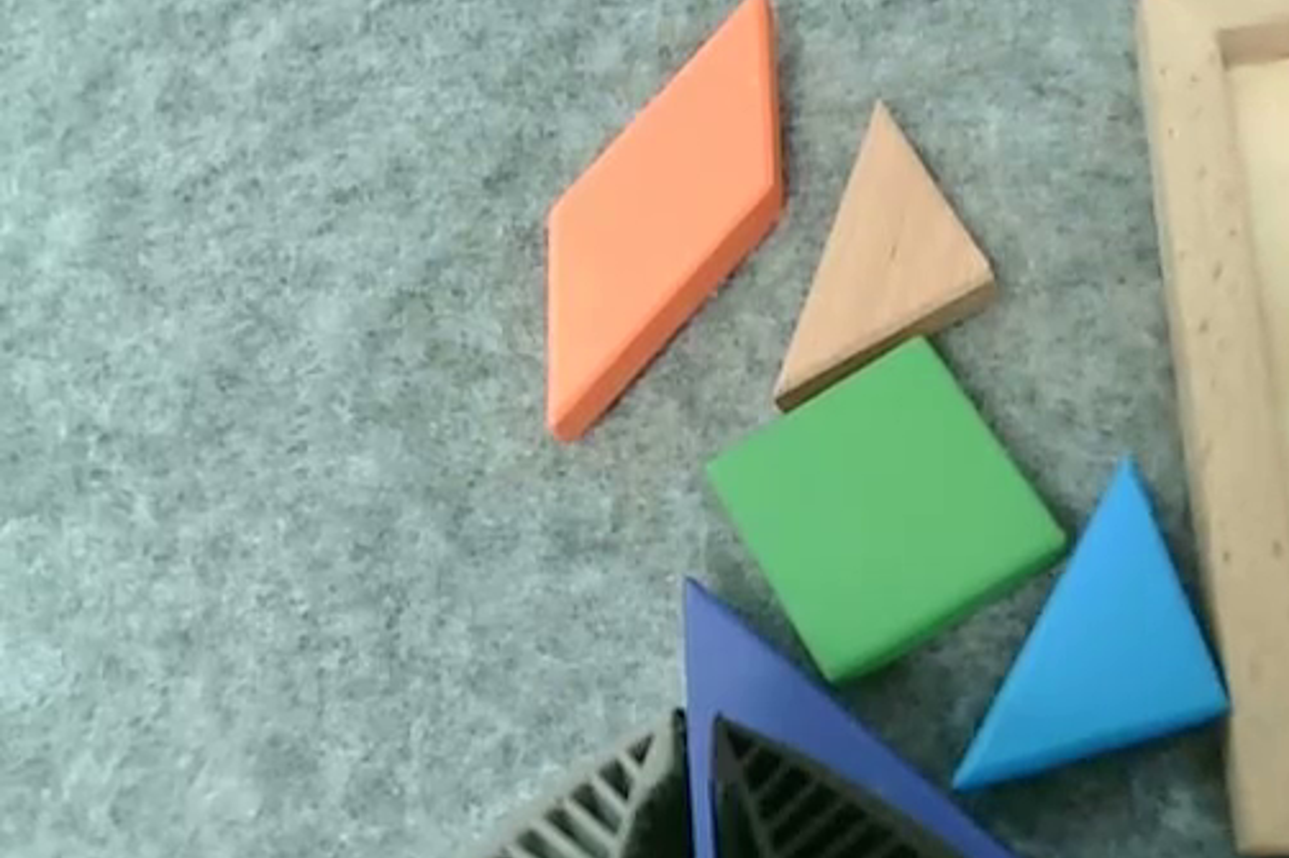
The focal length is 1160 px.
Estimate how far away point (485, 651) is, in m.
0.163
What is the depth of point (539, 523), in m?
0.167
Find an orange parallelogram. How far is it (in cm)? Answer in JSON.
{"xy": [662, 218], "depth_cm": 17.1}
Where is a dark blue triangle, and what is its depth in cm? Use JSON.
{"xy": [762, 695], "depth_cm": 14.3}
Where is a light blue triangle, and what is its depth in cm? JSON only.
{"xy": [1103, 641], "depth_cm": 13.7}
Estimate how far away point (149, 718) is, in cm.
16.6
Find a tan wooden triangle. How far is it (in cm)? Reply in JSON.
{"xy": [882, 259], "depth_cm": 16.2}
